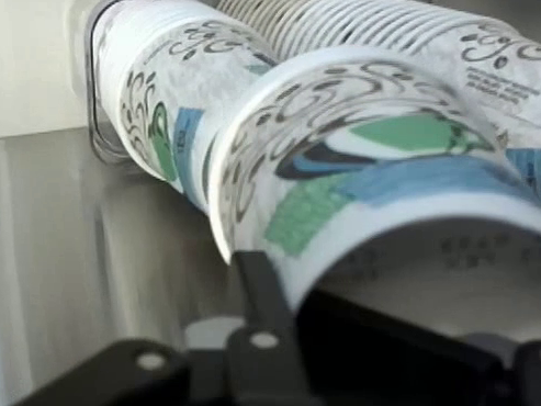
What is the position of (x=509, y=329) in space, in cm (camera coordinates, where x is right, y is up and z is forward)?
(4.5, -2.5, 16.8)

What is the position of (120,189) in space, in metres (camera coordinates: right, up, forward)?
(-0.090, 0.008, 0.477)

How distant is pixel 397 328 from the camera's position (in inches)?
5.36

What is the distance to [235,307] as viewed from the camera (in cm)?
15.3

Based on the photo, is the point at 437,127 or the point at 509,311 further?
the point at 437,127

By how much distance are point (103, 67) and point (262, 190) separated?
0.882 feet

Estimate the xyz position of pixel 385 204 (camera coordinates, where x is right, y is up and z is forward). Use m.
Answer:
(0.021, 0.000, 0.162)

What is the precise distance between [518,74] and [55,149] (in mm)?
303

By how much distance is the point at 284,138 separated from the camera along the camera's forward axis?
0.20m

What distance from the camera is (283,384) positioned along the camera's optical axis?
0.11 metres

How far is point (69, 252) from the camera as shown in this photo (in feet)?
1.33

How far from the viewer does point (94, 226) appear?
1.432 ft

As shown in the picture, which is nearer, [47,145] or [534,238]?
[534,238]

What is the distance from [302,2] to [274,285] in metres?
0.36

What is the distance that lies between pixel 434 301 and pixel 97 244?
0.28m

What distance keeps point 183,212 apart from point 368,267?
0.30 meters

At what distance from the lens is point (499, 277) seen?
0.17 metres

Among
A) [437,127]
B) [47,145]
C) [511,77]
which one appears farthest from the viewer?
[47,145]

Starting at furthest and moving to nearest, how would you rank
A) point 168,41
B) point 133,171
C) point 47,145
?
point 47,145 → point 133,171 → point 168,41

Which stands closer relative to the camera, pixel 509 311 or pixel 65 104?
pixel 509 311

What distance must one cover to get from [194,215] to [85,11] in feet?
0.53

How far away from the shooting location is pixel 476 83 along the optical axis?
357 mm

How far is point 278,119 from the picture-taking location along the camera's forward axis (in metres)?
0.21
